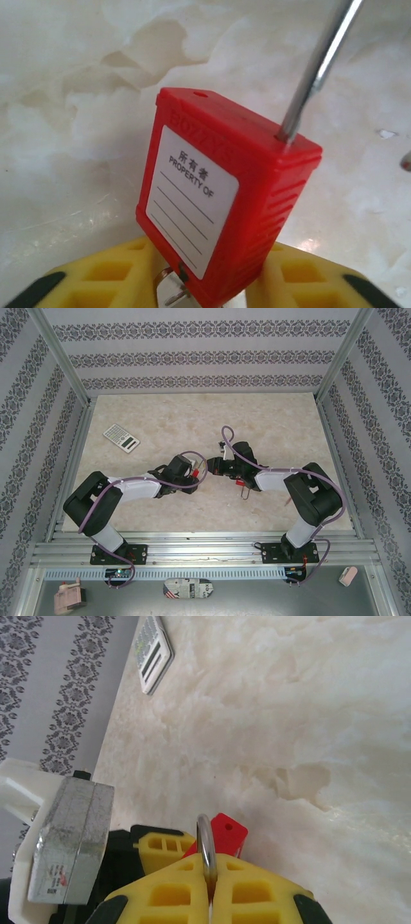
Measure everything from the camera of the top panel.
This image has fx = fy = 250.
How far off is the silver key at column 172, row 292 from whoever took this picture, in centimetres? Roughly is fine. Leave out the unit.
Answer:
10
Need depth of the spot at column 49, row 74 from the camera. Measure in centimetres. Roughly is fine. Leave out the unit.
Answer:
10
how far past the spot at column 198, row 255 is the spot at column 162, row 274, depth-wise
Measure in centimetres. Roughly is fine. Leave out the unit.
Answer:
3
what is distance of the spot at column 9, row 226 to the camera
Measure in centimetres. Roughly is fine. Leave out the unit.
Answer:
9
Would you say the spot at column 23, row 102 sits under 20 cm away from the camera? Return a boolean.
Answer:
true
i need the depth for the spot at column 104, row 137
Measure in centimetres. Roughly is fine. Leave out the unit.
Answer:
10
What is the depth value of the spot at column 131, row 200, in centimetres? Roughly is fine. Leave out the unit.
Answer:
10
